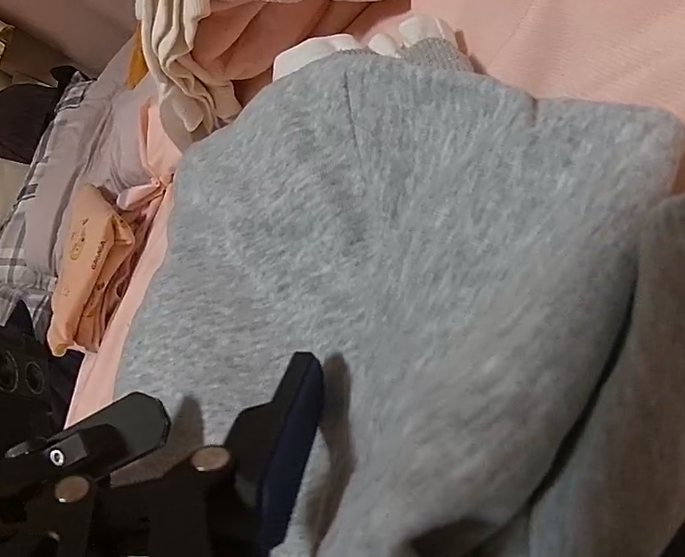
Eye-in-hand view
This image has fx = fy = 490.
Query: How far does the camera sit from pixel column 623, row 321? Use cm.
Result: 7.2 cm
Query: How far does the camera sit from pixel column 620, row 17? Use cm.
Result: 10.6 cm
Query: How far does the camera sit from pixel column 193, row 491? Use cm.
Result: 8.0 cm
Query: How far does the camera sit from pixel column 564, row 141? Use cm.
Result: 9.2 cm
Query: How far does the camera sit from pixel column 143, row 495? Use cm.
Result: 8.1 cm
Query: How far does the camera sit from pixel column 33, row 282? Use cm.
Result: 93.2 cm
